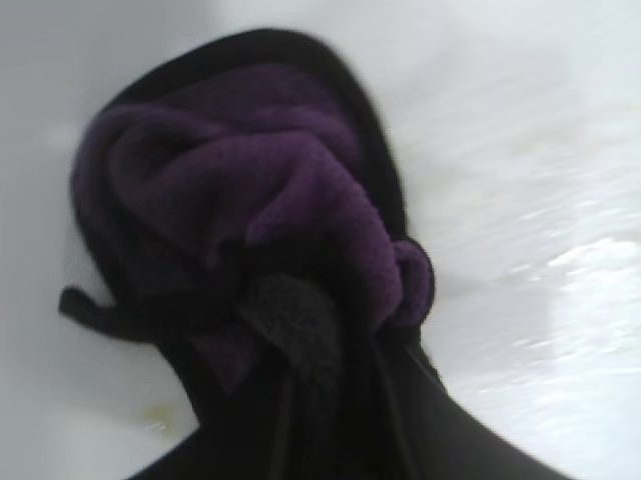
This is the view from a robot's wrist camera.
Query: What depth does the camera see pixel (579, 180) at (centimetres)? No need to be exact. Digits only.
Result: 13
Query: what is distance of pixel (597, 402) to the camera
Answer in centimetres. No need to be exact. Digits only.
Result: 14
Query: depth from camera for pixel (156, 338)
Answer in centimetres. No need to be exact. Digits only.
Result: 13
Query: Tell me how far into the scene pixel (504, 133) sits, measured from the camera. Answer in centimetres. No need to be exact. Digits only.
Result: 13
